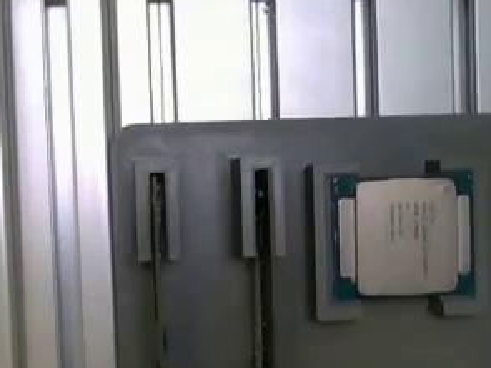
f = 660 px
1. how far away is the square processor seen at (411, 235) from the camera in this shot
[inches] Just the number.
9.3
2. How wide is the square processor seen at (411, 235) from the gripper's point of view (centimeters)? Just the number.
4.1
